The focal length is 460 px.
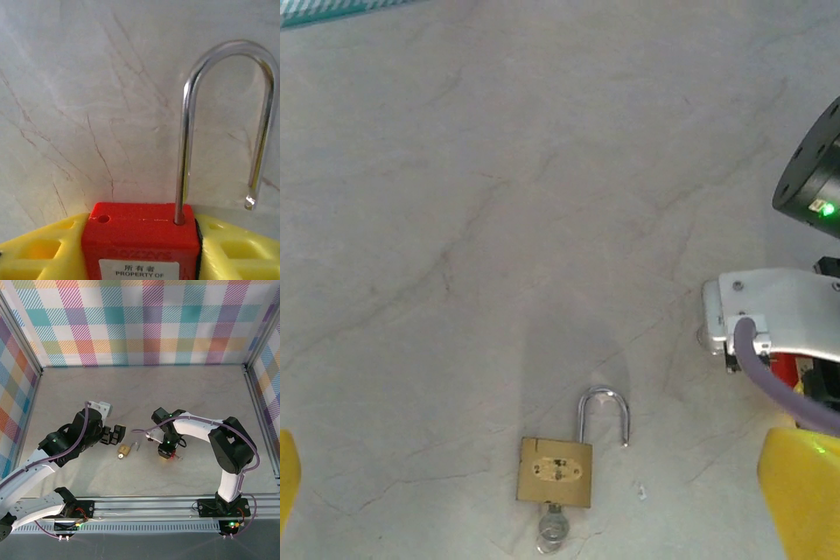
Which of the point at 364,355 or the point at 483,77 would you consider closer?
the point at 364,355

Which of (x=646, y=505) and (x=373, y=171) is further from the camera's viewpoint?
(x=373, y=171)

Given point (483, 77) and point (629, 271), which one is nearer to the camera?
point (629, 271)

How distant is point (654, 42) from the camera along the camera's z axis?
0.52 m

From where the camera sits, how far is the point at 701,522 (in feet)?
1.01

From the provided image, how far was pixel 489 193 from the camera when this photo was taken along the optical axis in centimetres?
40.1

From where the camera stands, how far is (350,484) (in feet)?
0.94

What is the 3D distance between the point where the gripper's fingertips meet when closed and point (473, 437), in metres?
0.24

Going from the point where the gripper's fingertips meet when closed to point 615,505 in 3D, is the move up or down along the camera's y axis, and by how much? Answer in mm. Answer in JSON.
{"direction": "down", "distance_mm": 114}

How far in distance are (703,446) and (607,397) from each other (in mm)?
75

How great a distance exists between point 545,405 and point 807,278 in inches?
7.28

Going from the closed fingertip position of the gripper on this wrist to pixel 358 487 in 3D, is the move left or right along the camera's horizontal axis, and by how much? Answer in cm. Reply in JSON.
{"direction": "left", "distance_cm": 12.5}

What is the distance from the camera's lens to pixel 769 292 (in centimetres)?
26.6

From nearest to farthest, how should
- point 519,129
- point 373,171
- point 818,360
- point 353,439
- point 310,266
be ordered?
1. point 818,360
2. point 353,439
3. point 310,266
4. point 373,171
5. point 519,129

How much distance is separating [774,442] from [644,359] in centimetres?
26.1

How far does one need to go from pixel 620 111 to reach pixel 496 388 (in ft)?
0.99

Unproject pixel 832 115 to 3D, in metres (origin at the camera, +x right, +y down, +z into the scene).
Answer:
(0.120, -0.073, 0.211)

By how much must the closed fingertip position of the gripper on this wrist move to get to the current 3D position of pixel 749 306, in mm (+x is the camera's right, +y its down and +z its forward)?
(112, -21, 173)

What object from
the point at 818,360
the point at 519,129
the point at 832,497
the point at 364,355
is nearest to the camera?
the point at 832,497

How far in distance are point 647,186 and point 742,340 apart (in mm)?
212

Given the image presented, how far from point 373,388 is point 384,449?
0.04 m

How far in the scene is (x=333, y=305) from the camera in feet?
1.11

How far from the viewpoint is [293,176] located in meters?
0.38

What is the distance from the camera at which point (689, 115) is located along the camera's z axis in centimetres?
47.2

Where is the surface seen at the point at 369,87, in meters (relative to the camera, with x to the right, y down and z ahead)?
(-0.189, -0.191, 0.440)

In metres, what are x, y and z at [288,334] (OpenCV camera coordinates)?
(-0.202, 0.040, 0.325)

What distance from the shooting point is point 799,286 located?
264 mm
